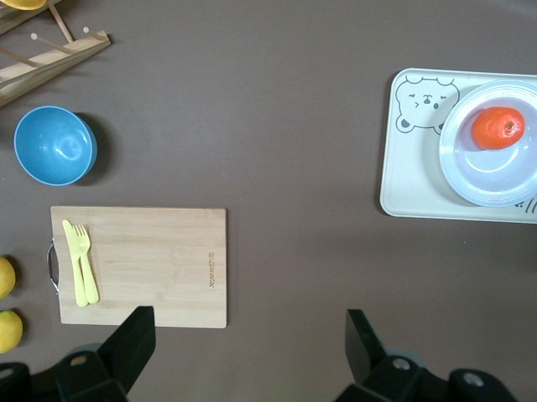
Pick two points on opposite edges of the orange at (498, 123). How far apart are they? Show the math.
Physical size ~ 7.2 cm
Opposite edges: (498, 107), (498, 149)
Size in pixels = 149 - 107 = 42 px
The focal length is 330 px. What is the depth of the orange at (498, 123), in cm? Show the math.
Depth = focal length * physical size / size in pixels = 330 * 7.2 / 42 = 56.6 cm
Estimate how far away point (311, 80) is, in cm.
58.2
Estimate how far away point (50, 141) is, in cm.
58.5
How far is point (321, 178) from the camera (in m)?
0.608
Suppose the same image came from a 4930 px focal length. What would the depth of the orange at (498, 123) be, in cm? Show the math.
Depth = focal length * physical size / size in pixels = 4930 * 7.2 / 42 = 845.1 cm
